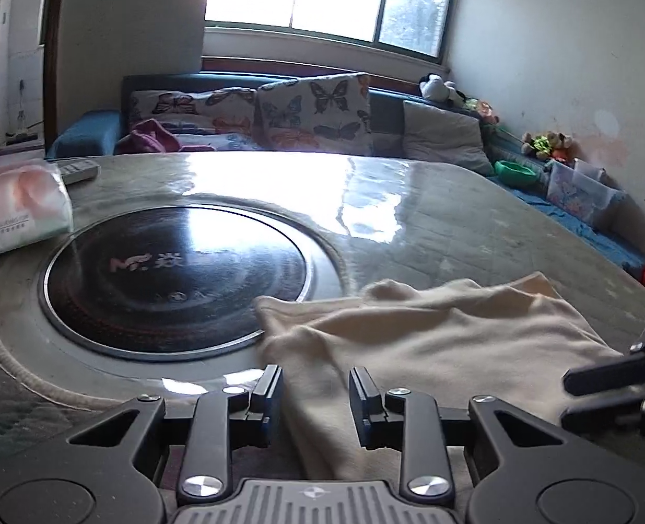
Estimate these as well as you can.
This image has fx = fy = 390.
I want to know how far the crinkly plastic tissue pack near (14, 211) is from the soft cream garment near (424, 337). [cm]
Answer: ~35.3 centimetres.
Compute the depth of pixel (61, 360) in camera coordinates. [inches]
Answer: ~7.5 inches.
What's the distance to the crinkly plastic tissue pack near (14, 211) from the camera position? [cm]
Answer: ~26.0 centimetres.
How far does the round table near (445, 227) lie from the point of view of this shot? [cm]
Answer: ~46.9 centimetres.
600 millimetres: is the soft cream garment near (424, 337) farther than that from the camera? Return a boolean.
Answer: False
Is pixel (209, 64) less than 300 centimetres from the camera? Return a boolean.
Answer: True
